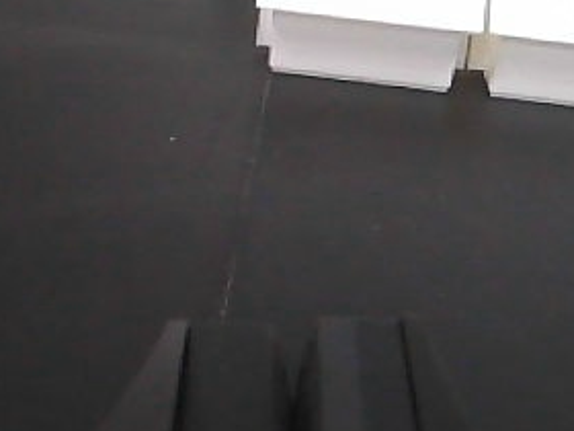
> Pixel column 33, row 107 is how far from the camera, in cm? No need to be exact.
About 62 cm from the camera.
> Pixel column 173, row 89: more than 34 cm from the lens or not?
Yep
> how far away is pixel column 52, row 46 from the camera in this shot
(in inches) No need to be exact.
It's roughly 28 in from the lens.
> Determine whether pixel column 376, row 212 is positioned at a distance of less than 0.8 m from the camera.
Yep
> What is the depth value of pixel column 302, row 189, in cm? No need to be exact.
The camera is 56 cm from pixel column 302, row 189.
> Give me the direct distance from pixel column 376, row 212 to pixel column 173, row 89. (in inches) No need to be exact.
Roughly 7 in.
